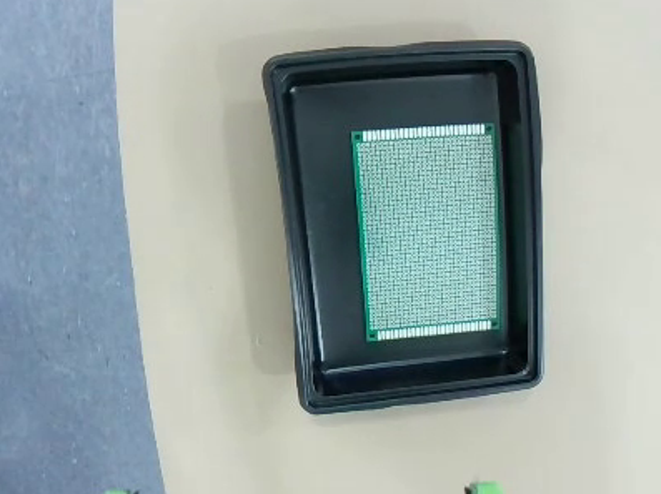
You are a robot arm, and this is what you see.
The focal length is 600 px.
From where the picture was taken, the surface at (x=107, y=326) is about 122.9cm away.
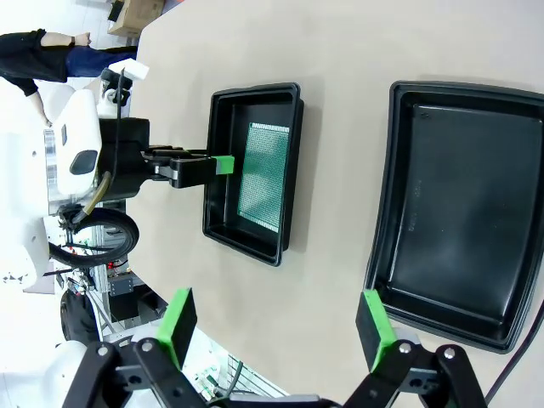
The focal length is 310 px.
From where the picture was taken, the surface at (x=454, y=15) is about 18.8cm away.
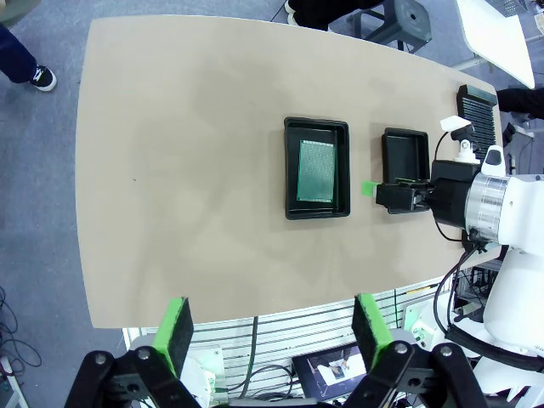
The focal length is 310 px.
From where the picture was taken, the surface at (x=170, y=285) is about 52.9cm away.
